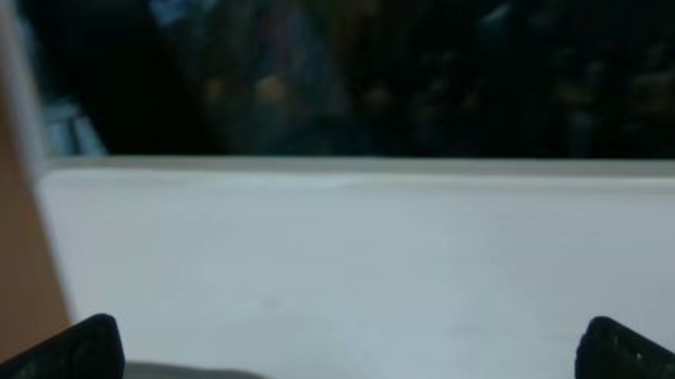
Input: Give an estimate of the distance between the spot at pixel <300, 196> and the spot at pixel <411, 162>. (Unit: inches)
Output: 6 inches
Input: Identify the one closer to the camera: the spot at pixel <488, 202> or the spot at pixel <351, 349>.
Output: The spot at pixel <488, 202>
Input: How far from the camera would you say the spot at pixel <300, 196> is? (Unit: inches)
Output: 26 inches
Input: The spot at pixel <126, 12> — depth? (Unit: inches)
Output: 25 inches
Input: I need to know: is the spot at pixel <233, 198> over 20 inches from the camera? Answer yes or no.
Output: Yes
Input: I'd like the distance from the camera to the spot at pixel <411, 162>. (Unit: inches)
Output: 25 inches
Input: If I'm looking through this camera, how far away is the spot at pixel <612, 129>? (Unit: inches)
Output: 23 inches
